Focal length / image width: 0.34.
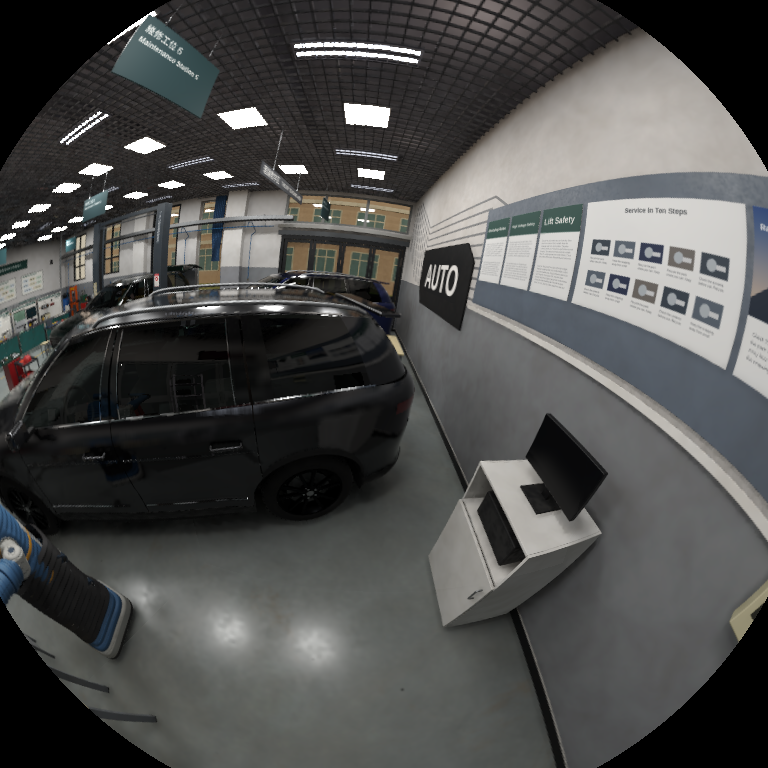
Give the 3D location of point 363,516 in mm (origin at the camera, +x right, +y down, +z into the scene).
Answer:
(-184, 1188, 2168)

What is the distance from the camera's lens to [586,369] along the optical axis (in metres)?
1.217

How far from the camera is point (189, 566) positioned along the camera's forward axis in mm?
1280

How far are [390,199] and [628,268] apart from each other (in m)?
7.779

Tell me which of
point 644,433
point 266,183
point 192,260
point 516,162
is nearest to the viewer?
point 644,433

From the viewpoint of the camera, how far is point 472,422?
2686 mm

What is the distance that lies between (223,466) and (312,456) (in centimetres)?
62.0

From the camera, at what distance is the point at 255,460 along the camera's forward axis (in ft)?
4.848

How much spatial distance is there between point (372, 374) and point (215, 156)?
5.796 m

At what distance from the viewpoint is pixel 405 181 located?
503.5 cm

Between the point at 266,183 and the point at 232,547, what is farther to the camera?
the point at 266,183

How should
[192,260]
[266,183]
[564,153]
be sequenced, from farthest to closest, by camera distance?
[192,260] > [266,183] > [564,153]

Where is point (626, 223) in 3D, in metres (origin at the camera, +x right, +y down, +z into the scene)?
(1.304, -0.863, 0.799)

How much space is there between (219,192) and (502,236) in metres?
8.743

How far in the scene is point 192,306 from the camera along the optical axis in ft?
3.956

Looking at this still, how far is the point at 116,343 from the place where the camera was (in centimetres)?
94.9

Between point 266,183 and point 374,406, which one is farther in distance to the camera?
point 266,183

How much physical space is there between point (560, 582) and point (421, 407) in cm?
330.1

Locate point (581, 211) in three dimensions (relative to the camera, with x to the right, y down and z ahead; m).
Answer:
(1.287, -1.124, 1.120)

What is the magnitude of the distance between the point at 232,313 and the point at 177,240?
30.847ft

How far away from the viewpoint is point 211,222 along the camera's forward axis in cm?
592.3

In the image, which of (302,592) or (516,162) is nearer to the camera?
(302,592)

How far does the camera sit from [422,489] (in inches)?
101.48
